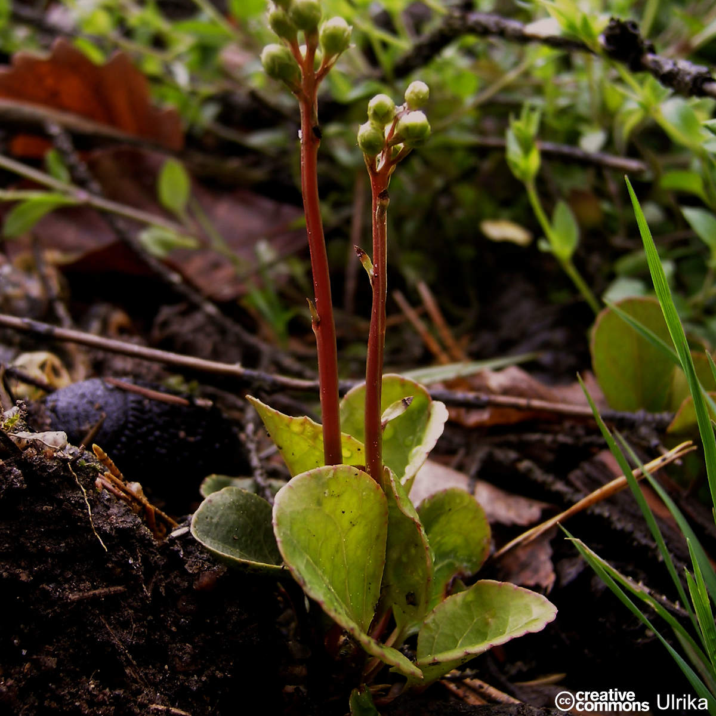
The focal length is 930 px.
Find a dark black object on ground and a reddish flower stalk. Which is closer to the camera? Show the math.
Dark black object on ground: pixel (147, 434), depth ≈ 16.8 cm
Reddish flower stalk: pixel (319, 252), depth ≈ 12.9 cm
Compare the depths: 12.9 < 16.8
Answer: reddish flower stalk
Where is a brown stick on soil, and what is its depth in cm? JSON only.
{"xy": [595, 497], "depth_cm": 16.3}
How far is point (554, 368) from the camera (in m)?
0.23
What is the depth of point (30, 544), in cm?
13.4
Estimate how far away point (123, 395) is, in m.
0.17
